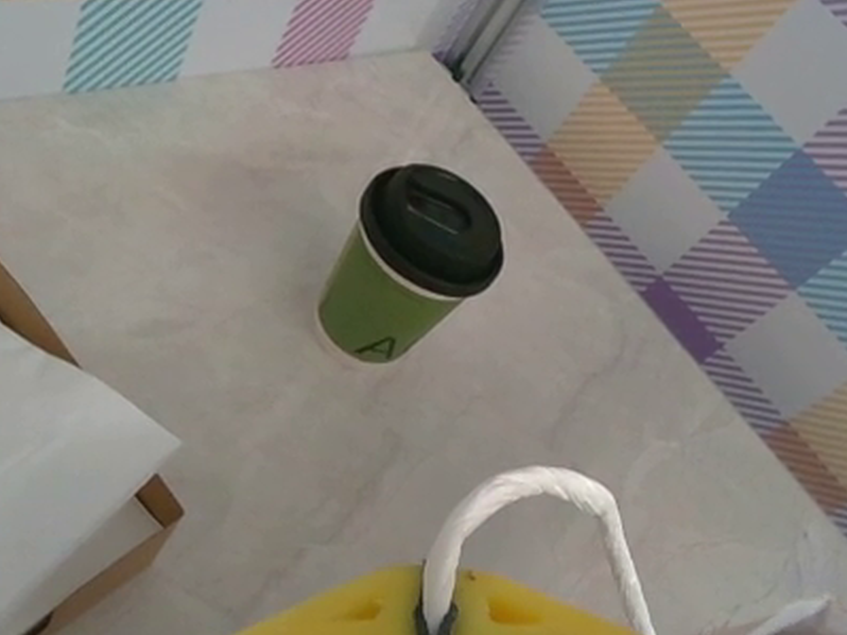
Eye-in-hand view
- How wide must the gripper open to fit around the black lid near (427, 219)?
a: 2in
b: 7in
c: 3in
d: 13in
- c: 3in
